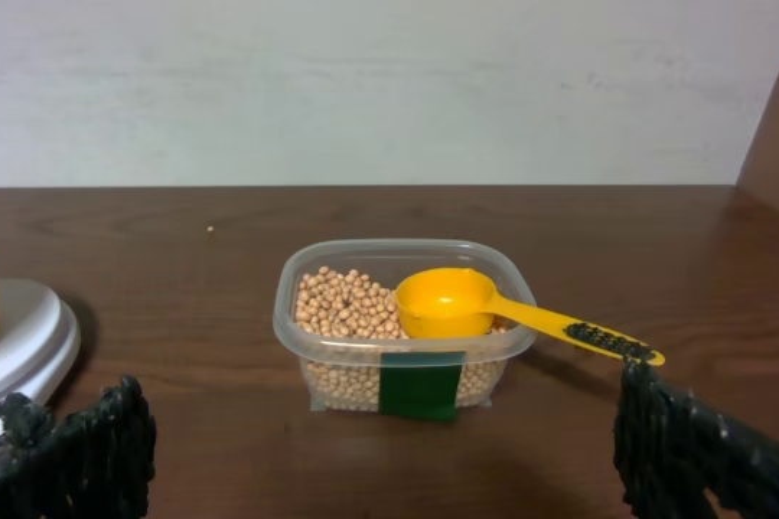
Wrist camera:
(1) In gripper-forward terms, how far away is the white scale at [22, 362] from the tips?
Options: 0.158 m | 0.415 m | 0.256 m
Solution: 0.158 m
(2) The yellow scoop at [452, 302]: left or right of the hand?
Options: left | right
Solution: right
(3) Could you tell me how far to the left or right the white scale at [22, 362] is from the fingers?
Options: left by 0.216 m | right by 0.216 m
Solution: left by 0.216 m
